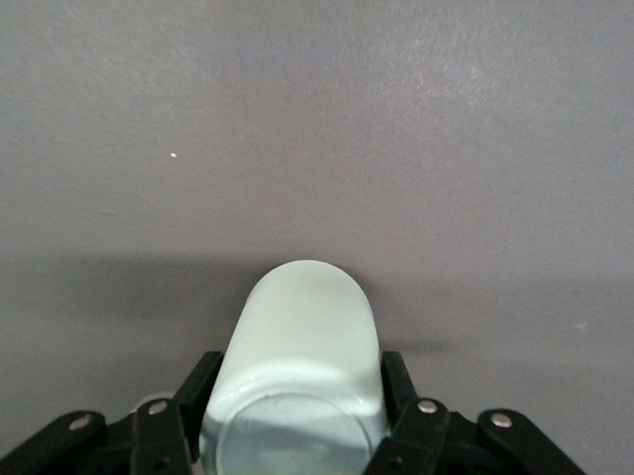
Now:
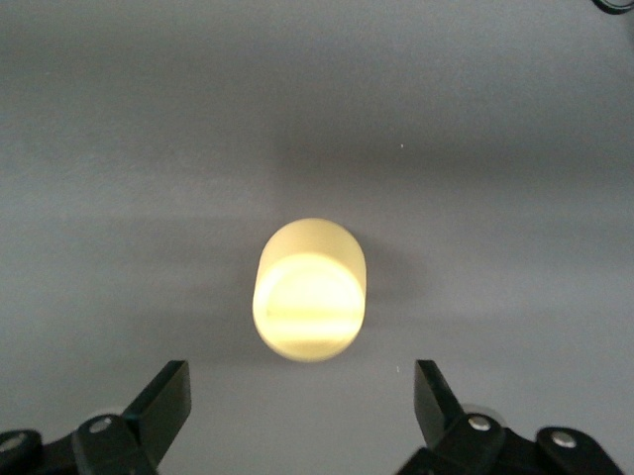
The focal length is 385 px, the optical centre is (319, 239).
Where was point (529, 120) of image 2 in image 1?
out of view
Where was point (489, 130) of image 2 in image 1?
out of view
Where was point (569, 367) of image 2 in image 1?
out of view
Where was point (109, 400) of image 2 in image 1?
out of view
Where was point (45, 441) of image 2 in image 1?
on the gripper
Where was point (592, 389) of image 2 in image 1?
out of view
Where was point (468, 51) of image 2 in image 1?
out of view
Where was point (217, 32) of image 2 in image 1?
out of view
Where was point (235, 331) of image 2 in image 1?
out of view
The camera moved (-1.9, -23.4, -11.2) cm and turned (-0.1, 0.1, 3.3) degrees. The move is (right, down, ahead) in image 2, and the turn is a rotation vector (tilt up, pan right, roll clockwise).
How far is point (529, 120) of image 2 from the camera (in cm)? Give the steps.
Same point in image 1: out of view, so can't triangulate
Estimated depth ≈ 25.9 cm
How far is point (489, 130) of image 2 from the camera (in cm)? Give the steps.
Same point in image 1: out of view, so can't triangulate
Estimated depth ≈ 26.0 cm
